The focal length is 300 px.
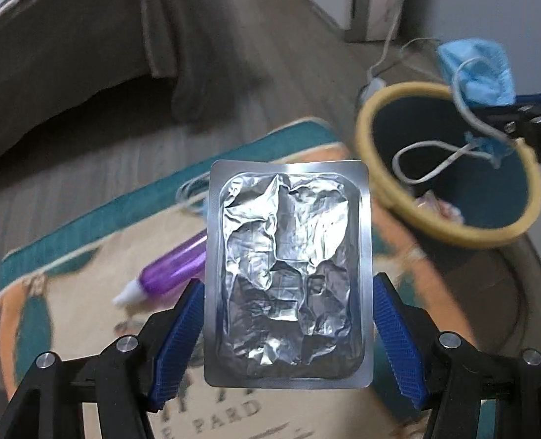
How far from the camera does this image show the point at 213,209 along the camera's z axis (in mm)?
129

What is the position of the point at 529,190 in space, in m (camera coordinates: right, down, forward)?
(0.320, -0.032, 0.275)

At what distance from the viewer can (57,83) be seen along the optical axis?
588mm

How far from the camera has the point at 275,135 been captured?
36.1 centimetres

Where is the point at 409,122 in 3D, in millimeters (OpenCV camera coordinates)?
(206, -144, 403)

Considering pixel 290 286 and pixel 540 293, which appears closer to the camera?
pixel 290 286

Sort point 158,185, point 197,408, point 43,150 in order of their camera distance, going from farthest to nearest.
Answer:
point 43,150
point 158,185
point 197,408

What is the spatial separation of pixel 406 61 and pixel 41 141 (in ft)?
4.184

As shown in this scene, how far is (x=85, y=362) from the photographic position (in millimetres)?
71

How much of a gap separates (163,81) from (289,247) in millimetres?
954

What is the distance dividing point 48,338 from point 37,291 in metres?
0.061

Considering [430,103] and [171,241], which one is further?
[430,103]

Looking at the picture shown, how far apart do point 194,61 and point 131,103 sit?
11.13 inches

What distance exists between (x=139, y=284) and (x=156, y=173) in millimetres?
462

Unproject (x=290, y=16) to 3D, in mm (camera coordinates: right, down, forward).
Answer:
(71, -852, 1074)

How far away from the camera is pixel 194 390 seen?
23.7cm

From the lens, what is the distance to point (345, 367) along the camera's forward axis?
0.106 m

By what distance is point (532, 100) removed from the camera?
0.114m

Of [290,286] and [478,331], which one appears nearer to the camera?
[290,286]

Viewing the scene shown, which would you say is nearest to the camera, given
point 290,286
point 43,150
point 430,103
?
point 290,286

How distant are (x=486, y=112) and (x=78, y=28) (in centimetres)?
78.6

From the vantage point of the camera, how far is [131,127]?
772 millimetres

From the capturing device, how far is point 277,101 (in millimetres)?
767
